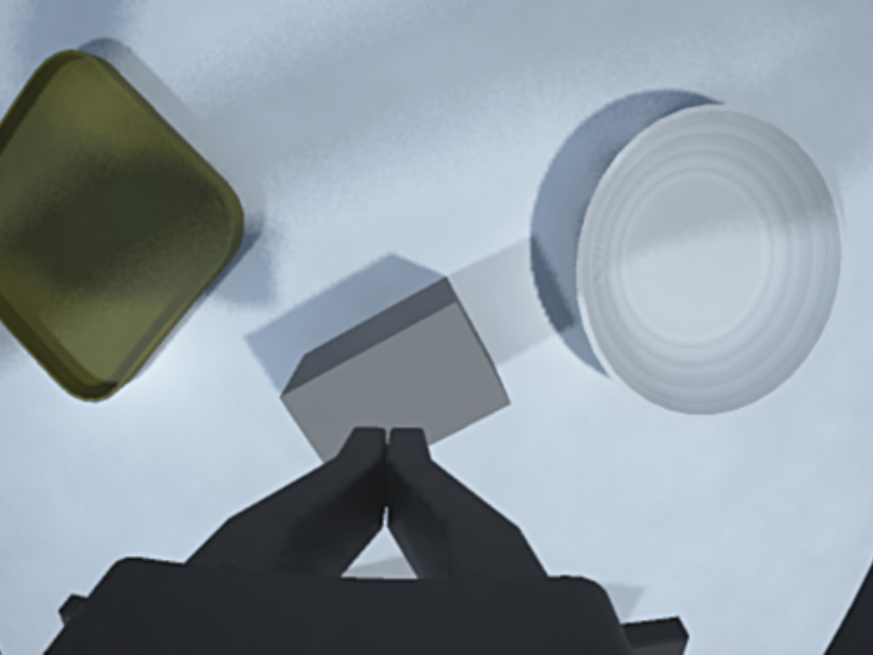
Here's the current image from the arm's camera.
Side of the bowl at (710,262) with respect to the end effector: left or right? right
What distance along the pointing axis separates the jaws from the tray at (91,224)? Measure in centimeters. 12.1 cm
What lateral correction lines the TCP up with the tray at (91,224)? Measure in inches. left: 6.2 in
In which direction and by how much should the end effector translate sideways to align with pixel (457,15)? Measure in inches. right: 0.9 in
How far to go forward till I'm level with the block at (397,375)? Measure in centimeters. 7.4 cm
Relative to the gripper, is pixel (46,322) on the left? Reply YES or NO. YES
